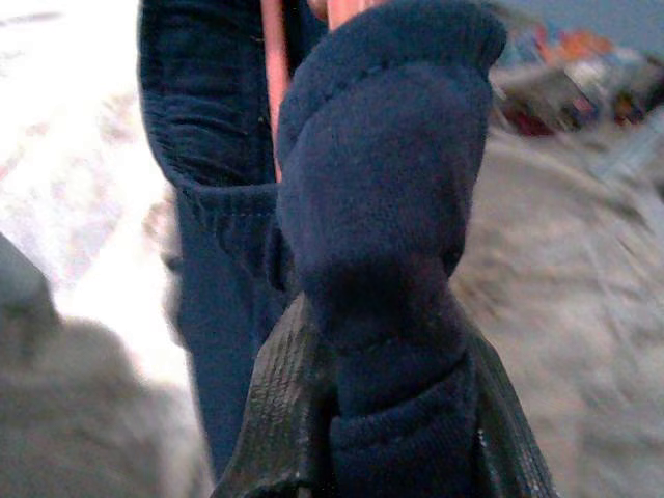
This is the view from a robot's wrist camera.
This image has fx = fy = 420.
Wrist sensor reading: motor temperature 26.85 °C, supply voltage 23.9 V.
Q1. I need to know which is nearer the camera, the navy fabric at <378, 208> or point <191, 479>. Answer in a sentence.
A1. The navy fabric at <378, 208> is in front.

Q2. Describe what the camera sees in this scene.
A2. A dark blue piece of cloth with stitched seams is held up close to the camera, with dark ribbed gripper fingers at the bottom. A pinkish-red strip shows near the top. The background is blurry, with pale and greyish-beige areas and some colourful items at the upper right.

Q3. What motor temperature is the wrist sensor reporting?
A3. The motor temperature is 26.85 °C.

Q4. What's the camera's distance to point <32, 258>? Report lengths in meters. Tell me briefly.
A4. Approximately 0.805 m.

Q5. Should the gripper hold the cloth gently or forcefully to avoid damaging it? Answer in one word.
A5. Gently

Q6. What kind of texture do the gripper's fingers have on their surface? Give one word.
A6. Ribbed

